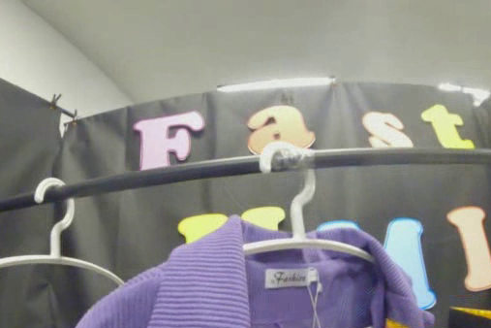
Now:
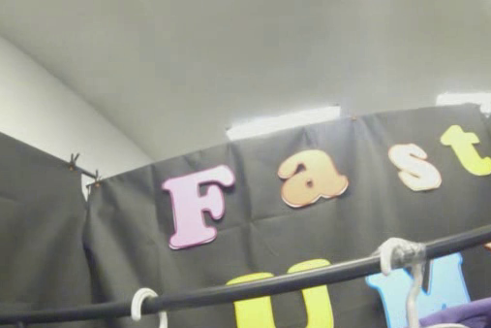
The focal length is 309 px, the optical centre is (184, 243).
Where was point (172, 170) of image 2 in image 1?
[146, 112]
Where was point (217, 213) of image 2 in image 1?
[182, 155]
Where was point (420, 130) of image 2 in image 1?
[402, 104]
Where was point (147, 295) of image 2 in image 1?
[53, 185]
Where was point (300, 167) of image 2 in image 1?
[270, 120]
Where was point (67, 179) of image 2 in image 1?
[45, 116]
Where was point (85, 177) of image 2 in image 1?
[64, 115]
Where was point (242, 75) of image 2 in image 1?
[239, 35]
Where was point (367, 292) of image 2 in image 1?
hidden
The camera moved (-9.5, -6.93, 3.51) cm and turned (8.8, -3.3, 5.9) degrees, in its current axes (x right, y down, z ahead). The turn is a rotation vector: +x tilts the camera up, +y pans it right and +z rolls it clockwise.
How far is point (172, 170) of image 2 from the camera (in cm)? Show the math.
Same point in image 1: (146, 112)
Lens distortion: too large to triangulate
Depth by eye ≈ 126.7 cm
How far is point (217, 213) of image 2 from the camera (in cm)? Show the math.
Same point in image 1: (182, 155)
Lens distortion: too large to triangulate
Depth by eye ≈ 109.7 cm
